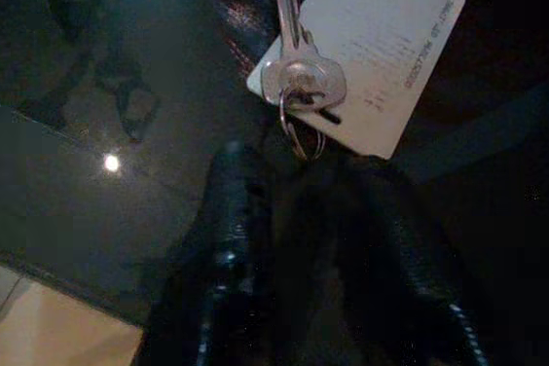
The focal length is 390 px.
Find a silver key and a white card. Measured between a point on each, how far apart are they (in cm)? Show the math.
Silver key: at (302, 72), depth ≈ 12.7 cm
White card: at (378, 17), depth ≈ 14.9 cm
Gap in the image plane ≈ 3.9 cm
Depth gap = 14.9 − 12.7 = 2.2 cm
Total distance = √(gap in the image plane² + depth gap²) = √(3.9² + 2.2²) = 4.5 cm
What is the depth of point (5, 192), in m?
0.108
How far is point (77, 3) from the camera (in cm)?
12.9
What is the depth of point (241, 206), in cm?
7.1
